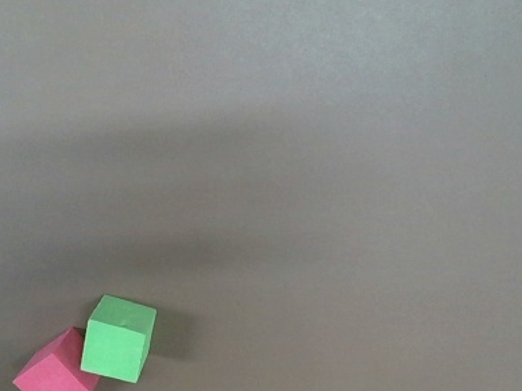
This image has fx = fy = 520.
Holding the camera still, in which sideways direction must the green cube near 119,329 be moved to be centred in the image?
Right.
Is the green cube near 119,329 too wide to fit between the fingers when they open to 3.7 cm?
Yep.
